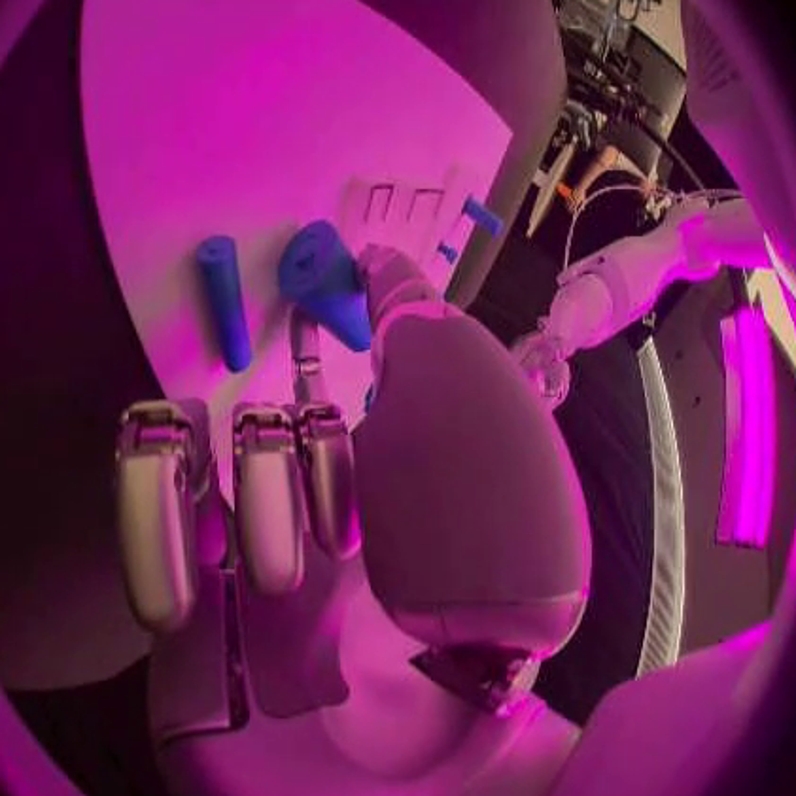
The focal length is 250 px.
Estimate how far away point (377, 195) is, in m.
0.122
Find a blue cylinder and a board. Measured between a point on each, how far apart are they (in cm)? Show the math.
Blue cylinder: at (222, 299), depth ≈ 8.4 cm
Board: at (241, 114), depth ≈ 6.2 cm
Difference across the image ≈ 5.0 cm
Depth difference = 8.4 - 6.2 = 2.2 cm
Straight-line distance = sqrt(difference across the image^2 + depth difference^2) = sqrt(5.0^2 + 2.2^2) = 5.5 cm
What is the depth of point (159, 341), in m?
0.083
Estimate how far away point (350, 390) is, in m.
0.291
